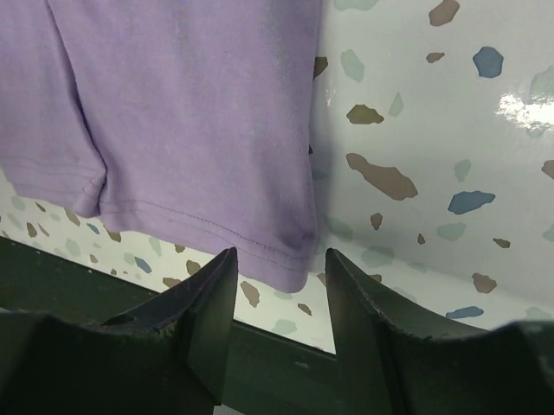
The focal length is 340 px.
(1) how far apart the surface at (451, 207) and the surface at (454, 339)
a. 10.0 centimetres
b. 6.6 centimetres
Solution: a
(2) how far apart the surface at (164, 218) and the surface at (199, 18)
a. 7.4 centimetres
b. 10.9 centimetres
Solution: b
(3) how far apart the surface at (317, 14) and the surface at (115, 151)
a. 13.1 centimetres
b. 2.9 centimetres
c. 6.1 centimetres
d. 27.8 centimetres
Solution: a
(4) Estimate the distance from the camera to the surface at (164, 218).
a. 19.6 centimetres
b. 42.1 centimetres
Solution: a
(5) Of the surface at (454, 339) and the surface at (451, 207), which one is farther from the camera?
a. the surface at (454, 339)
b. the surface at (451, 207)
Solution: b
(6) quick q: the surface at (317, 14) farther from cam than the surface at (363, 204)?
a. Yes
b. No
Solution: b
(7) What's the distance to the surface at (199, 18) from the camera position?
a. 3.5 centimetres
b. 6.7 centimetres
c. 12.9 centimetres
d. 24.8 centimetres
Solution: c
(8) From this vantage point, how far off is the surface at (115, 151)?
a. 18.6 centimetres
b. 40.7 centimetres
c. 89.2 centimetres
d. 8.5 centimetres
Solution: a
